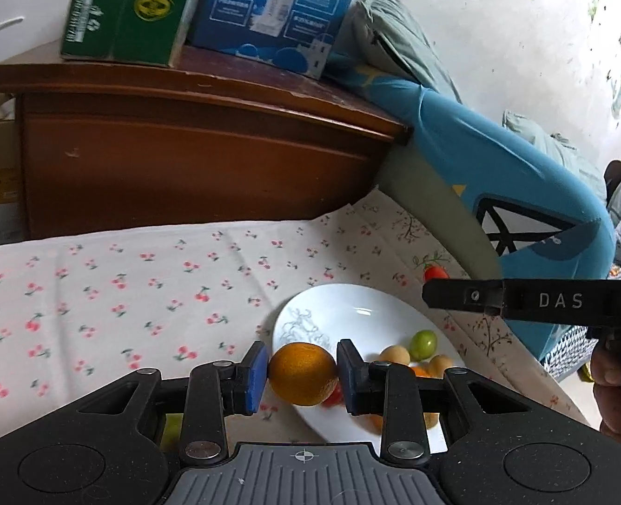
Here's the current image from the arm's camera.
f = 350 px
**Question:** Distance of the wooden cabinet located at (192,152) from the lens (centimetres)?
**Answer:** Depth: 35 centimetres.

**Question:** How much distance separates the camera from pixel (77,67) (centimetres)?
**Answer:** I'd say 23 centimetres.

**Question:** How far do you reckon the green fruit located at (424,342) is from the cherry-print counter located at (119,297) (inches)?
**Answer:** approx 11 inches

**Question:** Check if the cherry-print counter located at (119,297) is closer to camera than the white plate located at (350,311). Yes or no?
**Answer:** yes

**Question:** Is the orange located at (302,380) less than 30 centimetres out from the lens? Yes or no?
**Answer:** yes

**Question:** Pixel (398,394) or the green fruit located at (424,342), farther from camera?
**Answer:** The more distant is the green fruit located at (424,342).

